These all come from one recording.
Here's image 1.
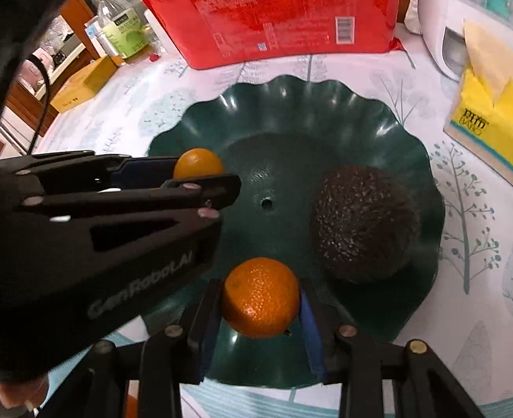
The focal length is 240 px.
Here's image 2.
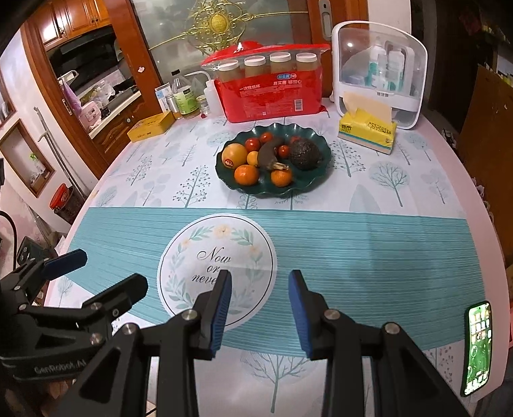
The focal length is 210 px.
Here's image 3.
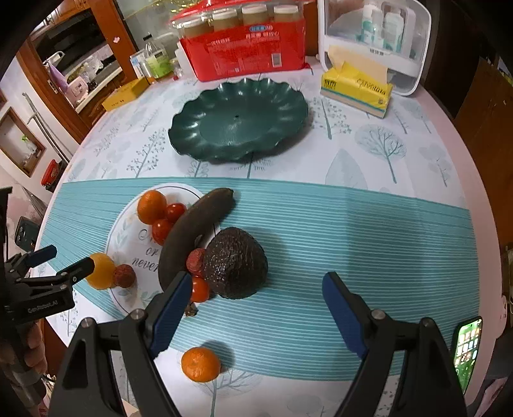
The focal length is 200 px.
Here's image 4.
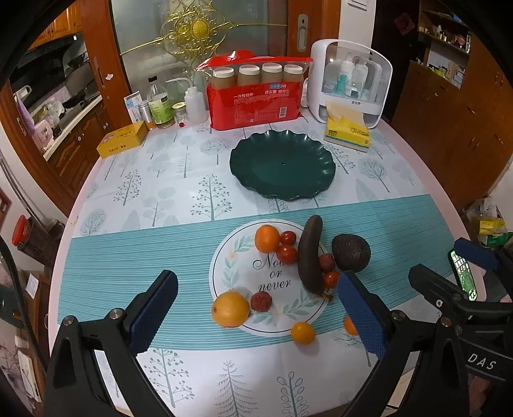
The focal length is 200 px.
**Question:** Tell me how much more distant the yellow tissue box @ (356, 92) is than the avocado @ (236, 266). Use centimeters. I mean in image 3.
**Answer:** 10.7 cm

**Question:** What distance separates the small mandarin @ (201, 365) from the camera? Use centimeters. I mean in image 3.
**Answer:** 13.9 cm

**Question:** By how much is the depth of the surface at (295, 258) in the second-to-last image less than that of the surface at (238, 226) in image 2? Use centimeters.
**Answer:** 14.1 cm

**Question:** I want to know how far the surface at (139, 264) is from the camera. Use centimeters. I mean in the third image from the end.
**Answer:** 33.0 cm

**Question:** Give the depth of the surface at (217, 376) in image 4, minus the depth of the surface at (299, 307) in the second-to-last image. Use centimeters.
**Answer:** 3.0 cm

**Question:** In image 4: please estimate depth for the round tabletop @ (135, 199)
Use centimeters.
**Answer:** 40.5 cm

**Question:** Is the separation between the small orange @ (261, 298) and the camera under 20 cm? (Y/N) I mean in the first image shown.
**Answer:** Y

